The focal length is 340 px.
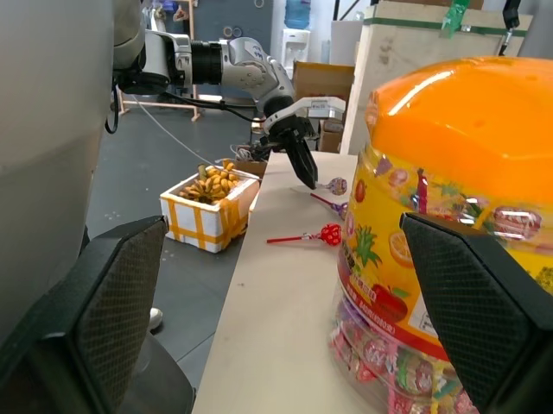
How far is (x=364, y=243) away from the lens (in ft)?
0.627

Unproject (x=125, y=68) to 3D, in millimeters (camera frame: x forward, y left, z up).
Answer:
(348, 147, 137)

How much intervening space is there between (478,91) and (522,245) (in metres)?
0.067

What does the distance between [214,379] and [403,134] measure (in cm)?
20.1

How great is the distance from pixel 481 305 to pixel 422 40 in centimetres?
115.3

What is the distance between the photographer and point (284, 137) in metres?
0.471

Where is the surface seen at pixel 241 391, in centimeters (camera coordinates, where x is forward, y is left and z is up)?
(22.8, 1.9, -12.8)

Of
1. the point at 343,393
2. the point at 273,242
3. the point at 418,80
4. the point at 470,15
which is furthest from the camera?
the point at 470,15

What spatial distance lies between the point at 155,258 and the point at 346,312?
0.165 meters

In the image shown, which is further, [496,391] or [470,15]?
[470,15]

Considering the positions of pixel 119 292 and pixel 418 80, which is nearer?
pixel 119 292

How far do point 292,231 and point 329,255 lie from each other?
0.059 metres

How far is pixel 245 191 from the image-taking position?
60.17 inches

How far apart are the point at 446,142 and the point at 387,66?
1049mm

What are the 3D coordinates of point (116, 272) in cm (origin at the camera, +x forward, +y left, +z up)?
(7.0, 3.2, -1.4)

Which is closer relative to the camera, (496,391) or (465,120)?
(496,391)

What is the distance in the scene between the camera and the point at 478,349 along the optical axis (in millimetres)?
67

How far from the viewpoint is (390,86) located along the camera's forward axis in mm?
187

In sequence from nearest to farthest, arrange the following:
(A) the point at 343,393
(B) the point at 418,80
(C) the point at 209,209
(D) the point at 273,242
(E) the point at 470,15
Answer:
(B) the point at 418,80 < (A) the point at 343,393 < (D) the point at 273,242 < (E) the point at 470,15 < (C) the point at 209,209

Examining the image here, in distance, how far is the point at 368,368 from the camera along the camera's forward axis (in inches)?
8.46

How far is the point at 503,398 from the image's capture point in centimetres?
6.1

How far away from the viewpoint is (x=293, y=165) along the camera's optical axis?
493 mm

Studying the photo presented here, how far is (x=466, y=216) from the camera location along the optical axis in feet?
0.462
